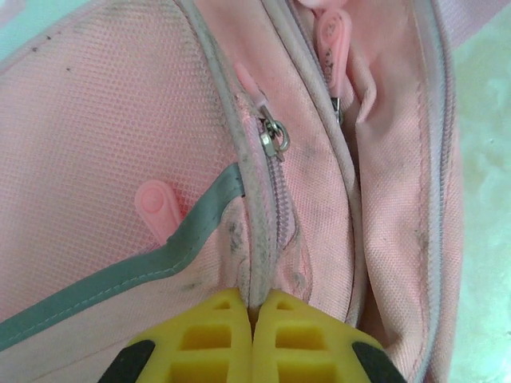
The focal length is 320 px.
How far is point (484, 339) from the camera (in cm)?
13.1
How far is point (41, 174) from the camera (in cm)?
12.3
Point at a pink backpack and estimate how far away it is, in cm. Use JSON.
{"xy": [194, 152], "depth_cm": 10.5}
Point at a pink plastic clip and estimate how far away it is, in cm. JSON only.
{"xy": [156, 207], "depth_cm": 11.0}
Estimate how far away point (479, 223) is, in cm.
13.3
